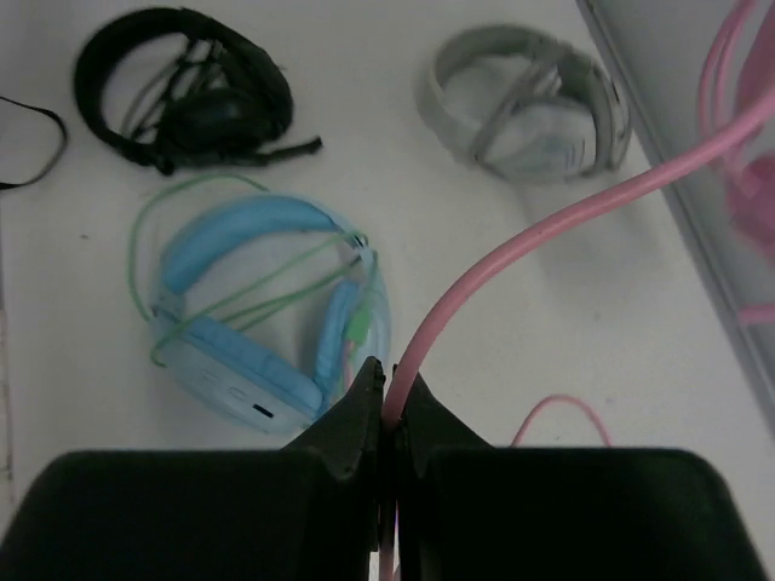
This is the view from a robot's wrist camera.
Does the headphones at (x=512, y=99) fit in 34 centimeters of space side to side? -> Yes
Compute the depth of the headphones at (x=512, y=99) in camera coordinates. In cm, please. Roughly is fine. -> 47
